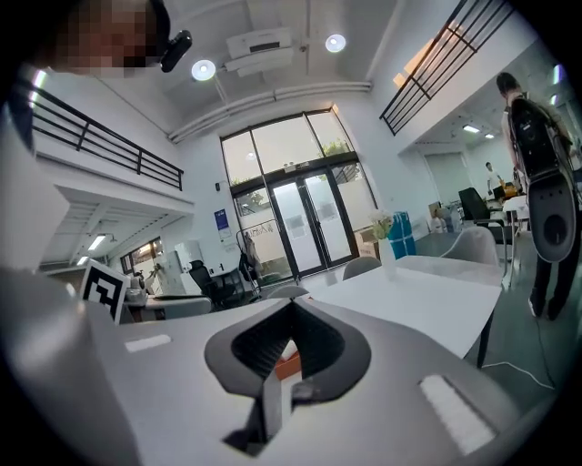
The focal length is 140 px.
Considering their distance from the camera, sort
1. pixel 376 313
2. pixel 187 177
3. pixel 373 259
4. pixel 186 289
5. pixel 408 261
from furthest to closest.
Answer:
pixel 187 177
pixel 186 289
pixel 373 259
pixel 408 261
pixel 376 313

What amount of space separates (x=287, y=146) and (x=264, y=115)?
1145 mm

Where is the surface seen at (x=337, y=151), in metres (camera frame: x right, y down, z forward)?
(1.155, -2.073, 3.239)

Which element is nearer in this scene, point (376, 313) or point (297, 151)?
point (376, 313)

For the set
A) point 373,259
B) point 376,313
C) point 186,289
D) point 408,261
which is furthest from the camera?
point 186,289

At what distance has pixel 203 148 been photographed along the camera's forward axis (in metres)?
2.993

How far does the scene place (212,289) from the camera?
2088mm

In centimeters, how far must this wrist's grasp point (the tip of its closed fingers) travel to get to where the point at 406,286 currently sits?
61.4

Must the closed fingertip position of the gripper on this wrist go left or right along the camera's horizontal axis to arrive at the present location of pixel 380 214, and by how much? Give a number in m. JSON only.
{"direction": "right", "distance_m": 0.417}

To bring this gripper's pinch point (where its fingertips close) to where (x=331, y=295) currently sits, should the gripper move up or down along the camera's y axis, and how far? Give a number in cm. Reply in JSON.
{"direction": "down", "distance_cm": 27.4}

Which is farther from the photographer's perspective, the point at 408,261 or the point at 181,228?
the point at 181,228

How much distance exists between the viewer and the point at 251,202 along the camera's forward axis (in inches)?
125.96

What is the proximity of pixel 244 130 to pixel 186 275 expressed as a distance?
13.013 feet

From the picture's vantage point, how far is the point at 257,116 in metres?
2.969

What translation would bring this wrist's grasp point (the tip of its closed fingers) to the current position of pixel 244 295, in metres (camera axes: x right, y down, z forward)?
(-1.079, 1.368, 2.645)

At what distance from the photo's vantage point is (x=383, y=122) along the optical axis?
285.0cm

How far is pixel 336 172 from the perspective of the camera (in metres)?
3.214

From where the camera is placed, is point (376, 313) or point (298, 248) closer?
point (376, 313)

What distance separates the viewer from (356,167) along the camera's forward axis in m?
3.210

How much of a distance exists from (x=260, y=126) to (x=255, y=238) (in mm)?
3126

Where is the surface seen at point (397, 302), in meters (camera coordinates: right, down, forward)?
(0.374, 0.260, 0.392)

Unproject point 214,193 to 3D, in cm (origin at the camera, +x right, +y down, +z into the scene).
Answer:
(-189.5, -88.1, 295.1)

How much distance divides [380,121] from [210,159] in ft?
15.464

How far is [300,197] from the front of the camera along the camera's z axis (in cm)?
321.2

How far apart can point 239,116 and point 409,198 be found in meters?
4.946

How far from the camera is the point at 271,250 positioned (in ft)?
10.306

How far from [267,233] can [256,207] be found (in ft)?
2.262
